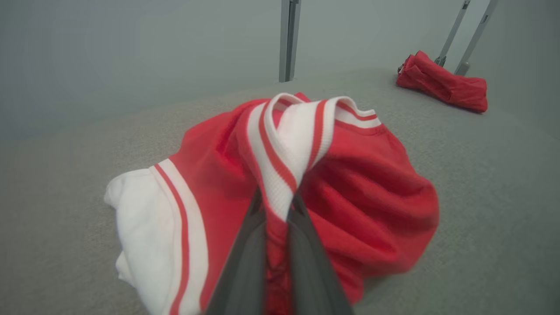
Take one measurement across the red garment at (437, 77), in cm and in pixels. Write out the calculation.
True size ≈ 14.6 cm
Opposite edges: (402, 65), (485, 95)
Apparent size = √((485 − 402)² + (95 − 65)²) = 88 px
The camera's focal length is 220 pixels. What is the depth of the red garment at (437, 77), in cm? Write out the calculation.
Depth = focal length × true size ÷ apparent size = 220 × 14.6 ÷ 88 = 36.5 cm
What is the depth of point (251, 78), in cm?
68.9
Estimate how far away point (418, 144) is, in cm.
26.6
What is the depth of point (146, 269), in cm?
13.4
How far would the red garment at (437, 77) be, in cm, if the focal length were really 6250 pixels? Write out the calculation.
Depth = focal length × true size ÷ apparent size = 6250 × 14.6 ÷ 88 = 1036.9 cm
